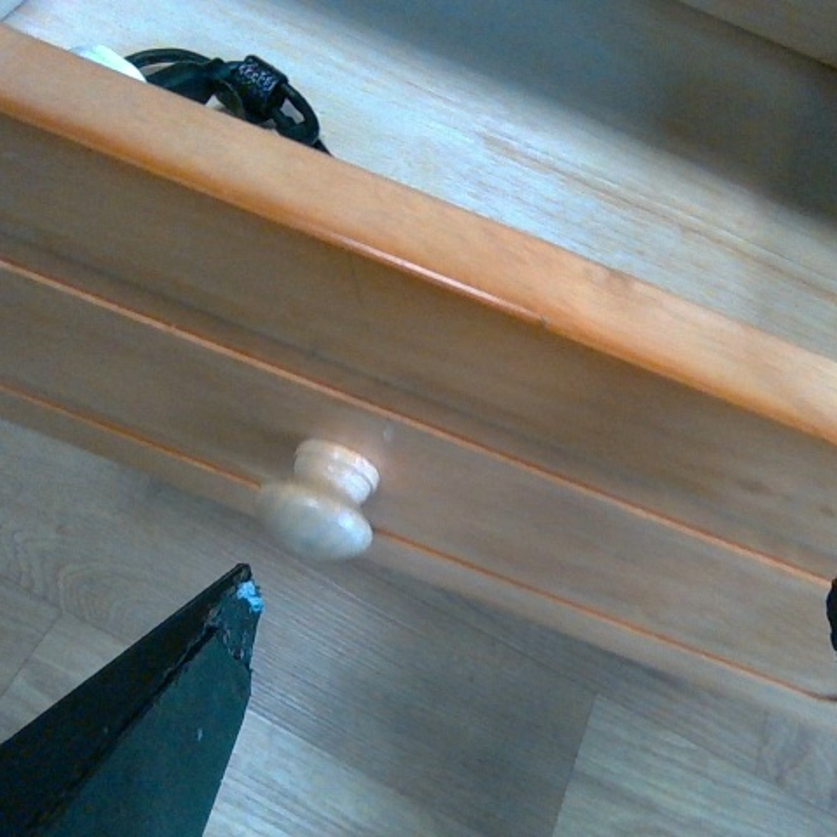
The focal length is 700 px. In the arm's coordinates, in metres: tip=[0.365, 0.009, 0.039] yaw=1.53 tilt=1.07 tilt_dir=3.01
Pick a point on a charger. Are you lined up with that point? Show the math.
Charger: at (220, 81)
Spot straight below the gripper: (370, 777)
Error right in the picture: about -0.082 m
Error up in the picture: about 0.167 m
Picture right, in the arm's axes = (cos(yaw), sin(yaw)) = (cos(1.53), sin(1.53)) = (0.041, 0.999)
Picture up, in the arm's axes = (-sin(yaw), cos(yaw)) = (-0.999, 0.041)
Move = error right * picture right + error up * picture up = -0.082 * (0.041, 0.999) + 0.167 * (-0.999, 0.041) = (-0.170, -0.075) m
Goal = tip + move = (0.365, 0.009) + (-0.170, -0.075) = (0.195, -0.066) m
Distance to move = sqrt((-0.170)^2 + (-0.075)^2) = 0.186 m
Lined up (within 0.02 m)? 0.186 >= 0.02, so no
